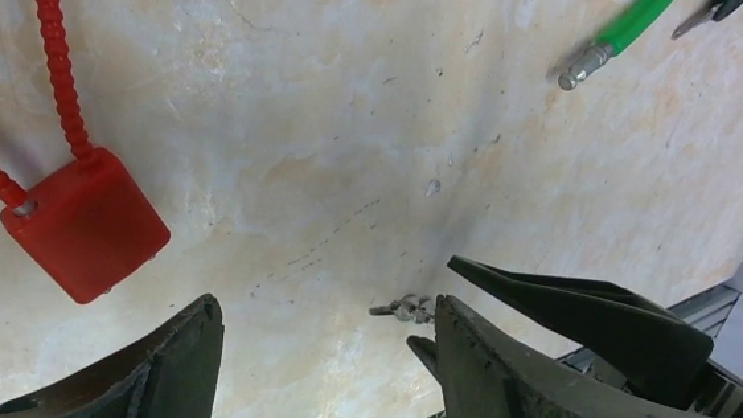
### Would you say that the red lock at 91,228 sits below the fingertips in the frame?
no

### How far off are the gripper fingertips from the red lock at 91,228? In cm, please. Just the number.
7.0

